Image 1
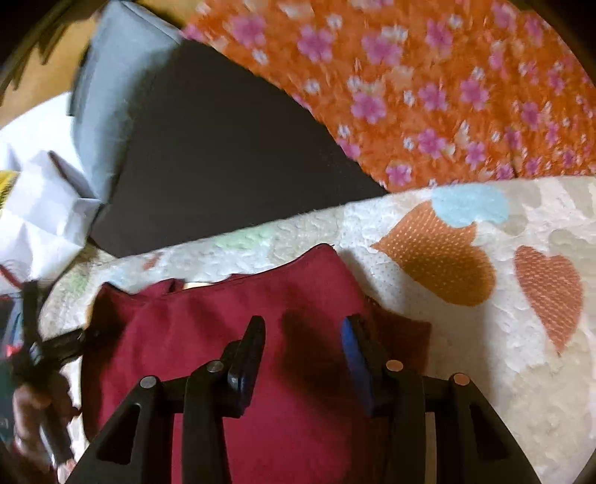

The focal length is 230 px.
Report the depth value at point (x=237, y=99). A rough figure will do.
18 centimetres or so.

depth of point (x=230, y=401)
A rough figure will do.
Somewhere near 7 centimetres.

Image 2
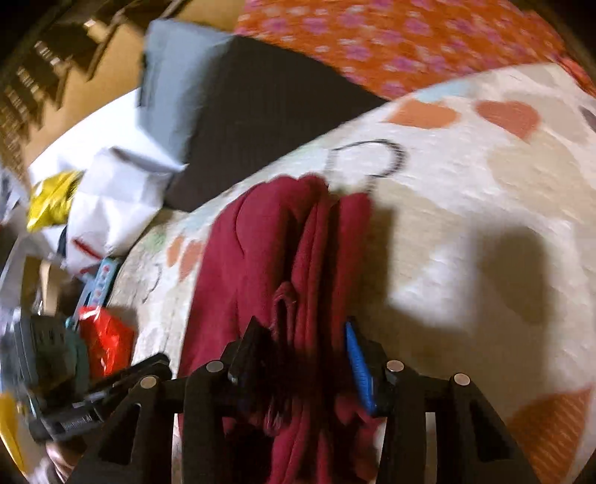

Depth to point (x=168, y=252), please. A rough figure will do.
53 centimetres or so.

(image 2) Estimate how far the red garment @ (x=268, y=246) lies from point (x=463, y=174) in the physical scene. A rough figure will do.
My estimate is 18 centimetres.

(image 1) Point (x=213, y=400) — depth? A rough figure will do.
6 centimetres.

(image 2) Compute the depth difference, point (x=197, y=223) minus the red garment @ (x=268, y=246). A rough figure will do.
Point (x=197, y=223) is 35 centimetres farther back.

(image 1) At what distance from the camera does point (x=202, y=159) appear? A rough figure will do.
Approximately 24 centimetres.

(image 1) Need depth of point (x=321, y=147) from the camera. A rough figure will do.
The depth is 22 centimetres.

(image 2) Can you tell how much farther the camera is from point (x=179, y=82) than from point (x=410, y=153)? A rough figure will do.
11 centimetres farther.

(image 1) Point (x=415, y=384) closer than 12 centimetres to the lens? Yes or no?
yes

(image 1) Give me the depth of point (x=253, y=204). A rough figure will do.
It's about 28 centimetres away.

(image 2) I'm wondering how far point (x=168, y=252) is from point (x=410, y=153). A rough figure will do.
~57 centimetres

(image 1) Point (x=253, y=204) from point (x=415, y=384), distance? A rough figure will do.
Roughly 26 centimetres.

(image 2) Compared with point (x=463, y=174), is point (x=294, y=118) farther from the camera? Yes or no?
yes

